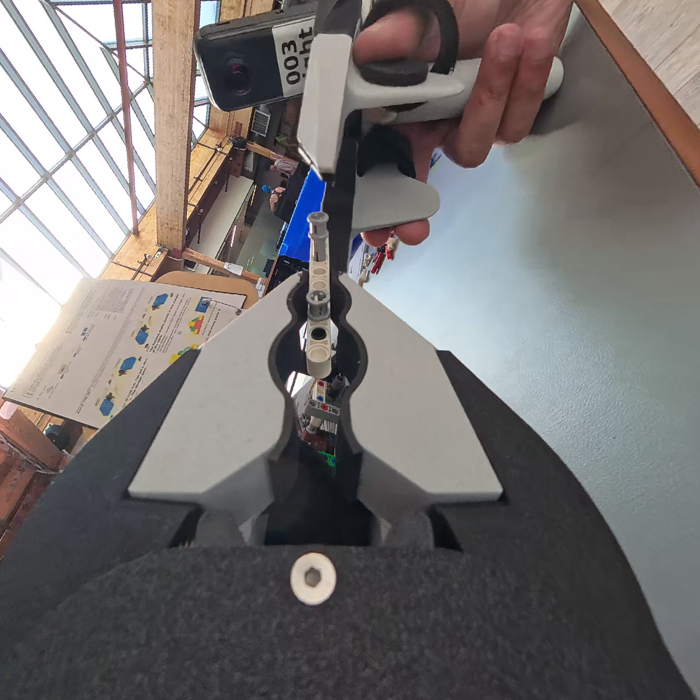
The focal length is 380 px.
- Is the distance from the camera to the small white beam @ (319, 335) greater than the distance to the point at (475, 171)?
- No.
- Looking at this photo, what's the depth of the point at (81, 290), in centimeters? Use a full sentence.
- From the viewpoint of this photo, the point at (81, 290) is 76.3 cm away.
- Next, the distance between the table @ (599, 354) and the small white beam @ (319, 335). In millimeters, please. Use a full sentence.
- The table @ (599, 354) and the small white beam @ (319, 335) are 91 mm apart.
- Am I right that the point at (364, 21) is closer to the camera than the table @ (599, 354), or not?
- No.
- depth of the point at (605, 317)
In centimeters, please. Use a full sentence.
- Relative to the camera, the point at (605, 317) sits at a depth of 13.2 cm.
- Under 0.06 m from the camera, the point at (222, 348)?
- No.
